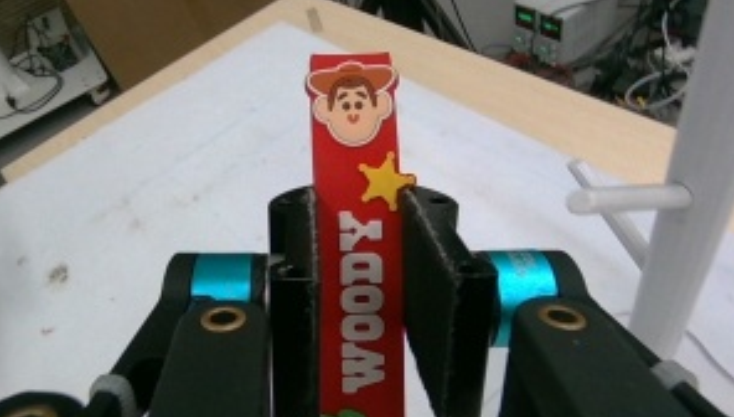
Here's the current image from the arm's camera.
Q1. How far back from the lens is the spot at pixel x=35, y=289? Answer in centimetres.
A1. 40.2

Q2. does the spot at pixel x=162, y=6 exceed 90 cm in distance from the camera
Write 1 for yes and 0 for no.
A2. 1

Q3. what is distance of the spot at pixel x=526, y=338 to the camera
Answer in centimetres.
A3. 6.9

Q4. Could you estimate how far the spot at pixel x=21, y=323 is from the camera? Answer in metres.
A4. 0.379

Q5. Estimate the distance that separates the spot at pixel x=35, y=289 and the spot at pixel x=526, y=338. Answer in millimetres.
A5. 440

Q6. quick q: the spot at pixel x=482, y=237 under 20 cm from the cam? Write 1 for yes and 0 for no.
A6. 0

